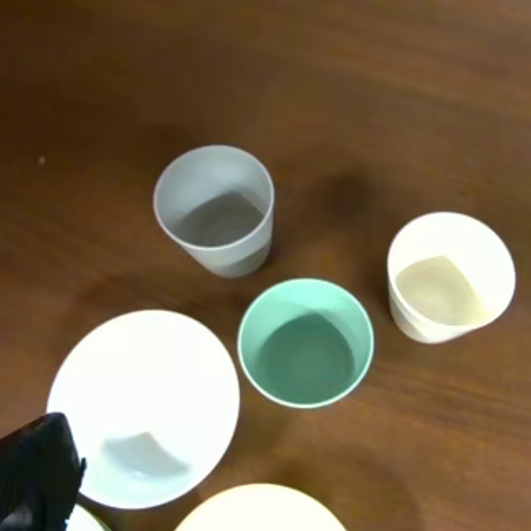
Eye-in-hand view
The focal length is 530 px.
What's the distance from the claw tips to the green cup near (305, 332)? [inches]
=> Estimated at 11.3 in.
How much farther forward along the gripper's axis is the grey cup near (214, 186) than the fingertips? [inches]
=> Around 11.8 in forward.
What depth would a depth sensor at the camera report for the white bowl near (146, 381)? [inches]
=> The white bowl near (146, 381) sits about 14.8 in away.
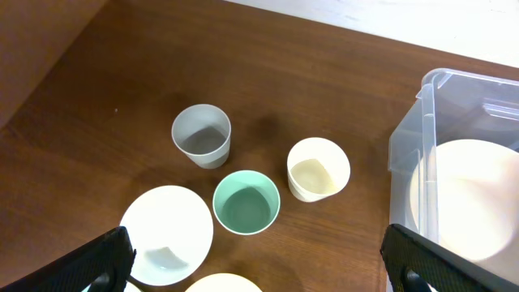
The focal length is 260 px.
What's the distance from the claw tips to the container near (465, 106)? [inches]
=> Estimated at 15.6 in.
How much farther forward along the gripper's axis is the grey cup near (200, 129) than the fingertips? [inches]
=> Around 11.9 in forward.
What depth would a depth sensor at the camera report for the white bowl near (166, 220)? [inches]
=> The white bowl near (166, 220) sits about 14.8 in away.
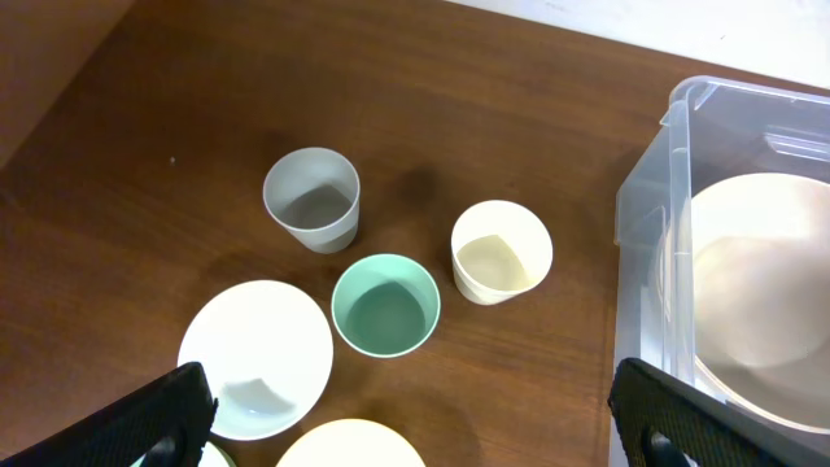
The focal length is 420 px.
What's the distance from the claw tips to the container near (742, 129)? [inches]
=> Estimated at 15.0 in.
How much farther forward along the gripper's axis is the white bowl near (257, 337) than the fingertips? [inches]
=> Around 8.8 in forward.
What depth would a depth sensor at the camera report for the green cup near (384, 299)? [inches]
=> The green cup near (384, 299) sits about 15.0 in away.
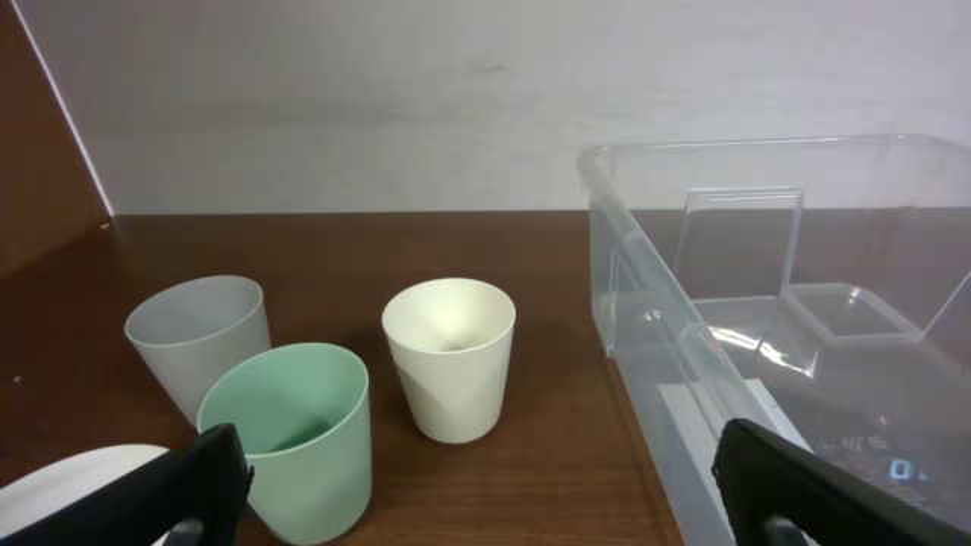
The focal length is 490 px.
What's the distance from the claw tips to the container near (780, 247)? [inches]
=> Estimated at 16.1 in.
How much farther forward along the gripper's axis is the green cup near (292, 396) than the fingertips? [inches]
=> Around 5.8 in forward.
